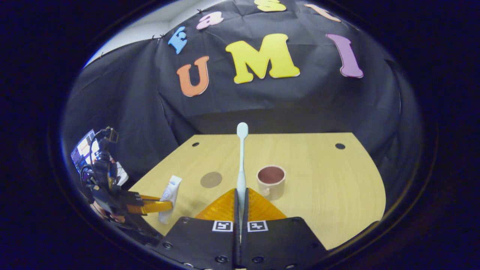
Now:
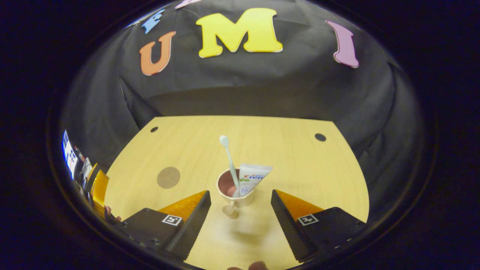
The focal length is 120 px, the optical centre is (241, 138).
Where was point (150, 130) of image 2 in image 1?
[192, 145]
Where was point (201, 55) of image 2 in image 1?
[236, 81]
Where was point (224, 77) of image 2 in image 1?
[256, 100]
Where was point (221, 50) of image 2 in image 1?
[252, 77]
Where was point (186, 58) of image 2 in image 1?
[223, 83]
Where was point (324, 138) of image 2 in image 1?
[343, 147]
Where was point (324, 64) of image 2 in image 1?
[334, 80]
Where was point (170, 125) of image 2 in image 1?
[211, 141]
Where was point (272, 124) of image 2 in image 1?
[299, 139]
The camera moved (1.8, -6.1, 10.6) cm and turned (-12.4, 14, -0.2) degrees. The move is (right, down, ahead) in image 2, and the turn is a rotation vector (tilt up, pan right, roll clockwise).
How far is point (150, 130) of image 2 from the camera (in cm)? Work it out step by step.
Same point in image 1: (192, 145)
Lens distortion: too large to triangulate
Depth by eye ≈ 63.0 cm
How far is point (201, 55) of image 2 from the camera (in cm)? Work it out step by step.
Same point in image 1: (236, 81)
Lens distortion: too large to triangulate
Depth by eye ≈ 46.6 cm
